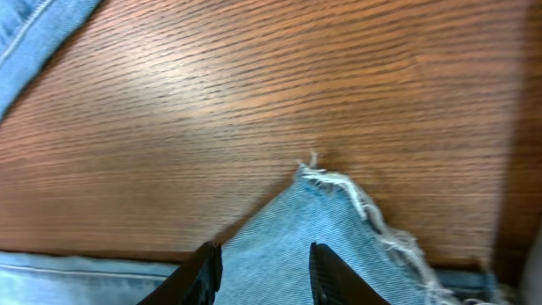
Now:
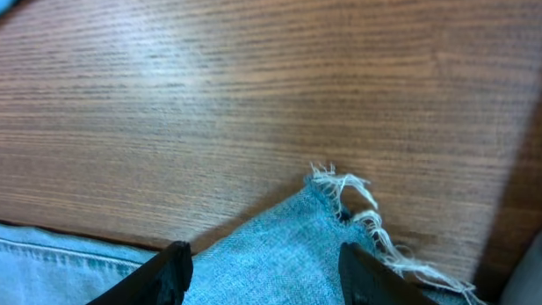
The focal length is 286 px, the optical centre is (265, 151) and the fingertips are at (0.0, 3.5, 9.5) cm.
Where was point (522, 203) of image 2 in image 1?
[525, 186]
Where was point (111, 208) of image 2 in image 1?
[142, 234]
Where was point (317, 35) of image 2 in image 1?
[302, 57]
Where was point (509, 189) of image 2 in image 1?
[509, 175]
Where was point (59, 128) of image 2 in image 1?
[90, 170]
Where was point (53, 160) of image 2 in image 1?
[88, 199]
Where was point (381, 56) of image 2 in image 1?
[363, 67]
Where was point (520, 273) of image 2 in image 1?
[534, 258]
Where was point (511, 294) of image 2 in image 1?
[528, 280]
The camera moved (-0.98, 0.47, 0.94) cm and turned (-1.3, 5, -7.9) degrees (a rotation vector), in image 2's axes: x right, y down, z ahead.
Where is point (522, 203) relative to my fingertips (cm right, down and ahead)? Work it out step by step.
In image 1: (525, 186)
Lens distortion: small
Corrected for the turn = (525, 186) rotated by (1.3, -5, 7.9) degrees = (476, 208)
Parallax in x = 476 - 522 = -46 px
Pixels from centre = 476 - 265 = 211 px
Depth = (focal length · move right - pixels from centre · move ahead) / parallax = (286 · (-0.98) - 211 · 0.94) / (-46) = (-280.28 - 198.34) / (-46) = -478.62 / (-46) = 10.4 cm
Right of the camera ≈ 9.5 cm
Down from the camera ≈ 1.9 cm
Offset = (right, down, depth) - fingertips = (9.5, 1.9, 10.4) - (0.0, 3.5, 9.5) = (9.5, -1.6, 0.9) cm
Between the fingers? no
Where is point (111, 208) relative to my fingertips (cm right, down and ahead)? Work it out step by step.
In image 1: (142, 234)
Lens distortion: small
Corrected for the turn = (142, 234) rotated by (1.3, -5, 7.9) degrees = (102, 210)
Parallax in x = 102 - 111 = -9 px, too small to triangulate
Depth by eye ≈ 16.7 cm
Right of the camera = (x - centre x) · depth / focal length = (111 - 265) · 16.7 / 286 = -9.0 cm
Down from the camera = (y - centre y) · depth / focal length = (208 - 151) · 16.7 / 286 = 3.3 cm
Offset = (right, down, depth) - fingertips = (-9.0, 3.3, 16.7) - (0.0, 3.5, 9.5) = (-9.0, -0.2, 7.2) cm
Between the fingers? no
